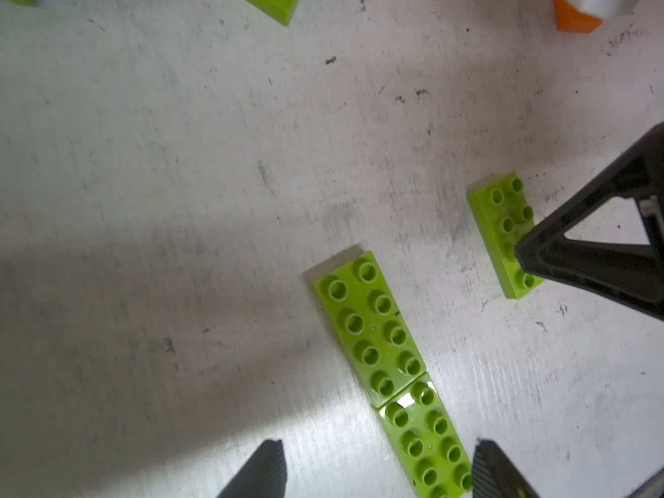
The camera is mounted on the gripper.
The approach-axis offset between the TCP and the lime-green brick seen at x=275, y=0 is 11.4 cm.
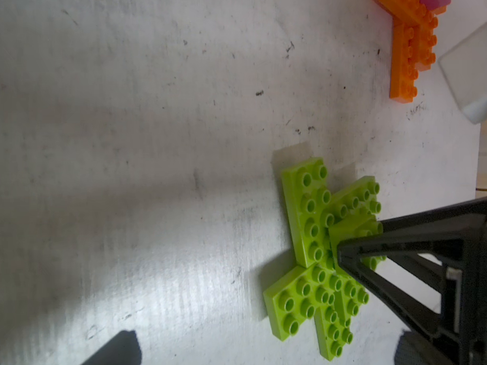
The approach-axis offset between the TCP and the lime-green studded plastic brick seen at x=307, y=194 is 9.2 cm.
